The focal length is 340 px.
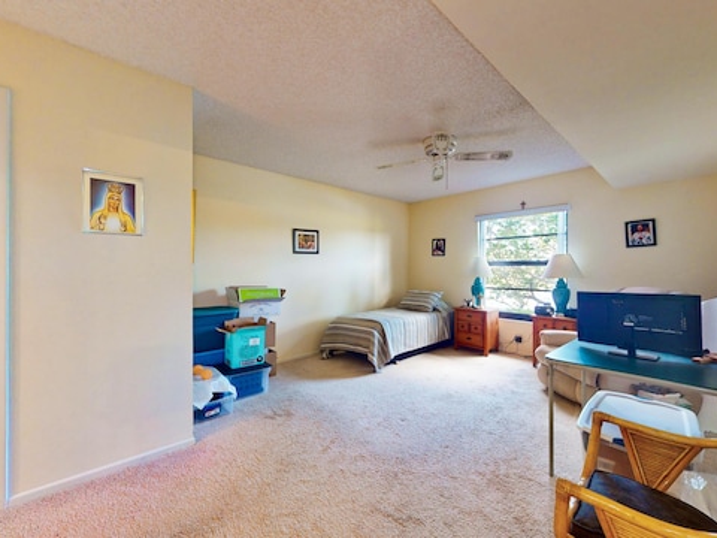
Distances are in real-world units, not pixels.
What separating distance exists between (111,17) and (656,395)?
4015 mm

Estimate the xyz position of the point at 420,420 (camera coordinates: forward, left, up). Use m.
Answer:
(2.73, -0.49, -1.21)

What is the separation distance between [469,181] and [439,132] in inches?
76.4

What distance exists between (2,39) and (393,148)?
107 inches

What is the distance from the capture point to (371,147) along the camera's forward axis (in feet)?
11.0

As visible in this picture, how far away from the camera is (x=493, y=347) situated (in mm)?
4992

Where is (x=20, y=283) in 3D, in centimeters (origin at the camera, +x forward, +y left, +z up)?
(170, 173, -7)

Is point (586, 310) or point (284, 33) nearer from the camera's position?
point (284, 33)

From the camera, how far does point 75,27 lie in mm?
1691

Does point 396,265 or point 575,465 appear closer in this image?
point 575,465

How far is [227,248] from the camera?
3920 millimetres

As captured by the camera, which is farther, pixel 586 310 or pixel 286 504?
pixel 586 310

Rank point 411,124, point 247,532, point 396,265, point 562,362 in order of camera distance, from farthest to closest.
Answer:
point 396,265, point 411,124, point 562,362, point 247,532

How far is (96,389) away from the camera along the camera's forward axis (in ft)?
6.29

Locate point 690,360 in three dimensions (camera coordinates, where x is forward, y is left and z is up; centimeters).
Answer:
(198, -189, -52)

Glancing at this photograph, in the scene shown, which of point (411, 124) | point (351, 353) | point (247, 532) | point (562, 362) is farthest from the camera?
point (351, 353)

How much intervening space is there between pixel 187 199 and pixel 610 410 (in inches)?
110

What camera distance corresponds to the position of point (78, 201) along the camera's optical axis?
185 cm

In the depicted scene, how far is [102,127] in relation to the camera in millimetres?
1930

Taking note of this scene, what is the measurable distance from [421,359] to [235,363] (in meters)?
2.46

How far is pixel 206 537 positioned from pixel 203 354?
1818mm

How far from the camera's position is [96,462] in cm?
193

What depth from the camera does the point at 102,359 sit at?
1.93 m
